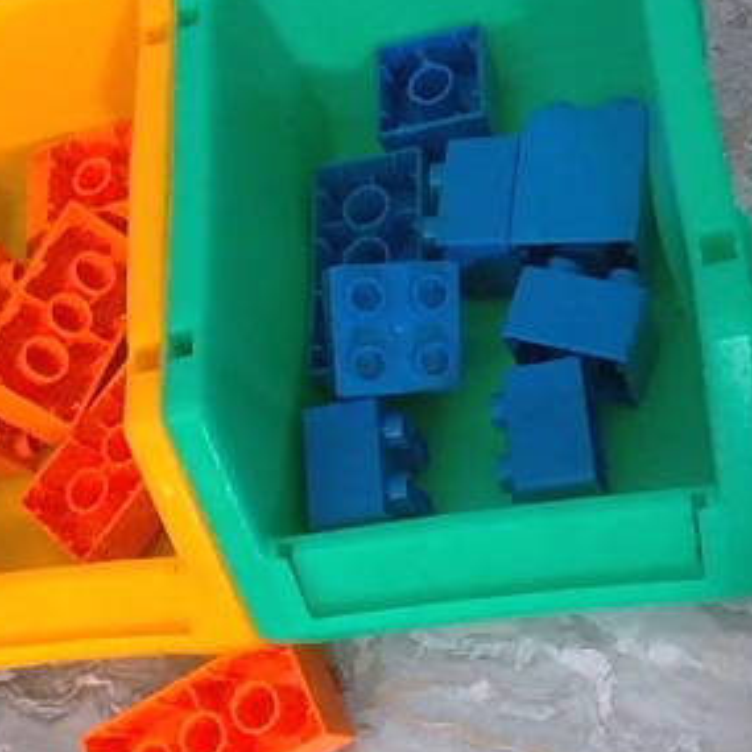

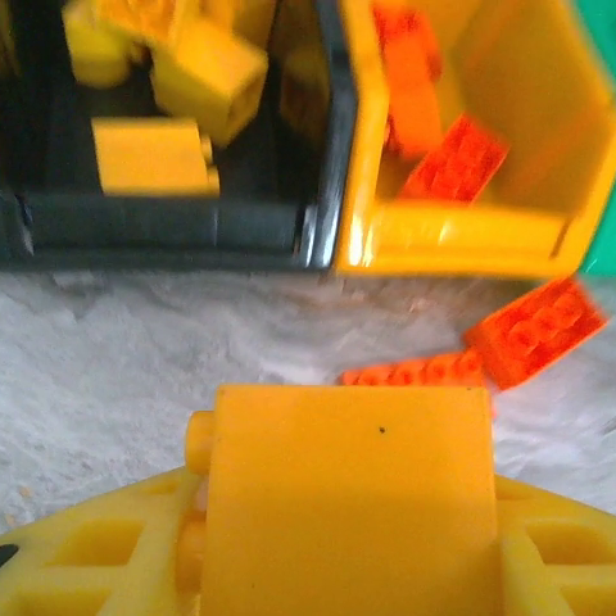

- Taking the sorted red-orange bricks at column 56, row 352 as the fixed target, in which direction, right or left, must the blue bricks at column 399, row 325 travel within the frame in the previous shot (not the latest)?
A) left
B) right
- A) left
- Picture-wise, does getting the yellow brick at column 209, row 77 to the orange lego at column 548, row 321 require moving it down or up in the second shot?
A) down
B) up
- A) down
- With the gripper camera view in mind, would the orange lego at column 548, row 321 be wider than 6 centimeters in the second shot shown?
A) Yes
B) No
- B) No
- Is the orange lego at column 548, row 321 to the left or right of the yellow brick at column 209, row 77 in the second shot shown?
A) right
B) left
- A) right
